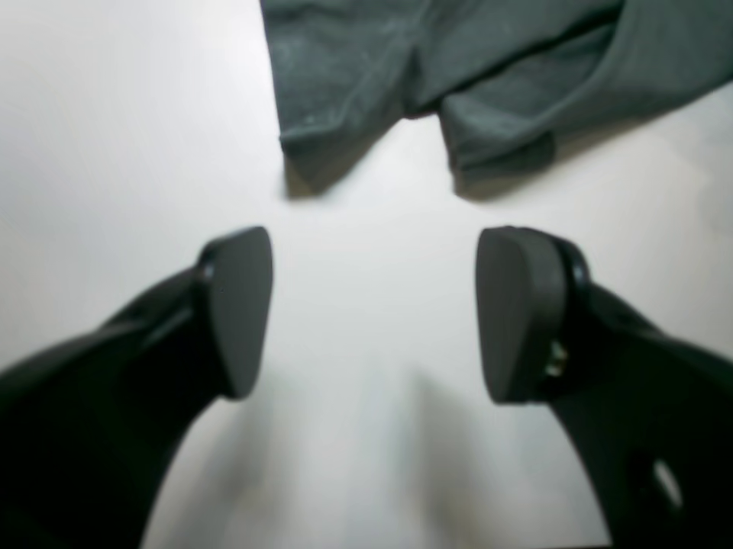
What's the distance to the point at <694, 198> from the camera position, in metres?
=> 0.198 m
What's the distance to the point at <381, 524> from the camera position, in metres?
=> 0.171 m
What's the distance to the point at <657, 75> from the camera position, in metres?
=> 0.177 m
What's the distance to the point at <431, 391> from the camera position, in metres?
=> 0.178 m
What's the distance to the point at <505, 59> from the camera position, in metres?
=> 0.175 m
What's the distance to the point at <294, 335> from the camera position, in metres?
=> 0.175 m
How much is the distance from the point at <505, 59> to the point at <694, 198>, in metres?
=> 0.117 m
